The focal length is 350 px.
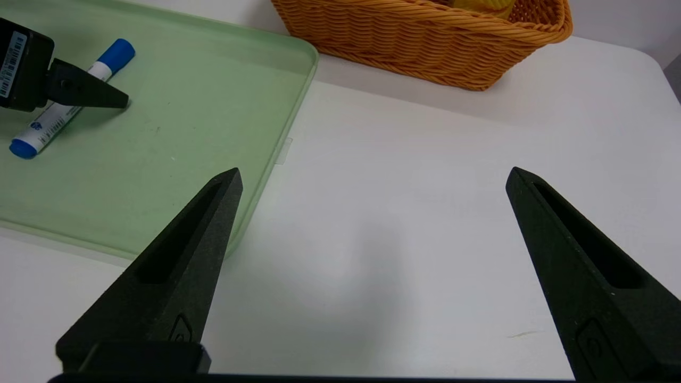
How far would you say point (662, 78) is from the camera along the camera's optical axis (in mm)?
420

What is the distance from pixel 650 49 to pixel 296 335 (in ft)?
1.868

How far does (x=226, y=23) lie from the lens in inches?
14.59

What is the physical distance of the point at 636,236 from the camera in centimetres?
27.8

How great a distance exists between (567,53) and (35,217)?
56.5 centimetres

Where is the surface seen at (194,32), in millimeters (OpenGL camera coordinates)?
(-161, 175, -371)

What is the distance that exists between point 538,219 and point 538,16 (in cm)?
32.6

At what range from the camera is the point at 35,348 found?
19.3 cm

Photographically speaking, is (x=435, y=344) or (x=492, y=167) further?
(x=492, y=167)

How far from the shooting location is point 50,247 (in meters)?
0.227

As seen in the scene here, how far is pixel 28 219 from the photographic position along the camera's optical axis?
9.24 inches

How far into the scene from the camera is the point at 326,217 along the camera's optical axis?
0.853 ft

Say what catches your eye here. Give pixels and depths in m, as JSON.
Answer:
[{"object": "counter", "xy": [383, 255], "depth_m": 0.247}]

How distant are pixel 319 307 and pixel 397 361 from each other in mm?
58

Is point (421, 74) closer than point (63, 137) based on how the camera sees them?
No

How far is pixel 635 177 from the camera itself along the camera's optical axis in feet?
1.039

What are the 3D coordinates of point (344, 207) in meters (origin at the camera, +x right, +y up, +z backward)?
(0.001, -0.011, -0.266)

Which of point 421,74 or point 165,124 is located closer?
point 165,124
